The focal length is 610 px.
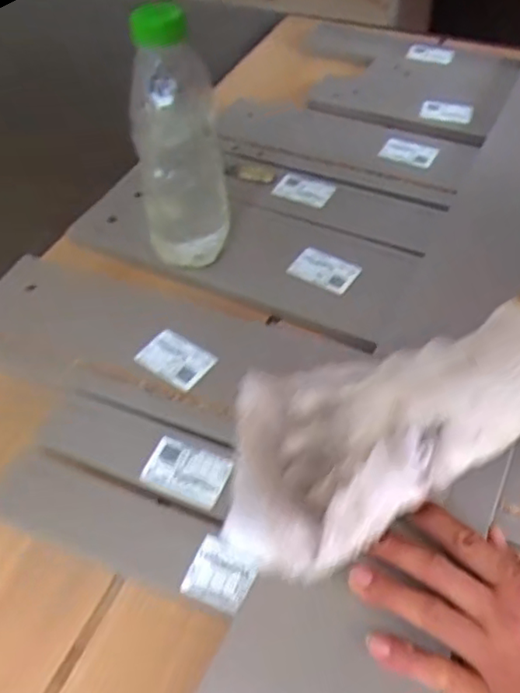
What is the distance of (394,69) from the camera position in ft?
2.76

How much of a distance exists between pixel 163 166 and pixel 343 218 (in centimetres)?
20.7

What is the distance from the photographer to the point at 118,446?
1.532ft

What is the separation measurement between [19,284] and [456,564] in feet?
1.45

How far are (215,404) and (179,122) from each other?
0.766ft

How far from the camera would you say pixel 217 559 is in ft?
1.33

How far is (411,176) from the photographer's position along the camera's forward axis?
67.4 cm

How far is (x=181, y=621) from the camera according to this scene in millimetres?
401

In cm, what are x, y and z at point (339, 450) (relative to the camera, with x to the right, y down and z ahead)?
(5.2, 6.8, 40.4)

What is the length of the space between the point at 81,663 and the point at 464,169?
0.58 meters

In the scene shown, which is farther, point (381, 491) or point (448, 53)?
point (448, 53)

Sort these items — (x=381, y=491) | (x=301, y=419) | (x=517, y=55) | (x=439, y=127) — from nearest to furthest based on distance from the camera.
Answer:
(x=381, y=491) → (x=301, y=419) → (x=439, y=127) → (x=517, y=55)

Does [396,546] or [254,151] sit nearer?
[396,546]

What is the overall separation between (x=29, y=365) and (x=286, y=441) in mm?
244

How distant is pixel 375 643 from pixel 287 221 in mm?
404

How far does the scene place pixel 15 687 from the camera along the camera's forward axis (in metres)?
0.38

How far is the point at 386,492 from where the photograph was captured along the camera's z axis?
0.35 metres

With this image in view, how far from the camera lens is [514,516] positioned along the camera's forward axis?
42.2 cm

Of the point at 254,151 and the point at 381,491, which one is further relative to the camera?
the point at 254,151

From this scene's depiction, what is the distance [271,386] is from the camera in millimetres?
462

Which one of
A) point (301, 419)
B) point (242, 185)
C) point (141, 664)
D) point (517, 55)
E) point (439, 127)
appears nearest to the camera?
point (141, 664)

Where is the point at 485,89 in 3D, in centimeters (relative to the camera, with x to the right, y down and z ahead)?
(29.0, -33.0, 78.1)

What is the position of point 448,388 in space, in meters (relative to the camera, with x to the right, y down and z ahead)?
(0.112, 0.025, 0.362)
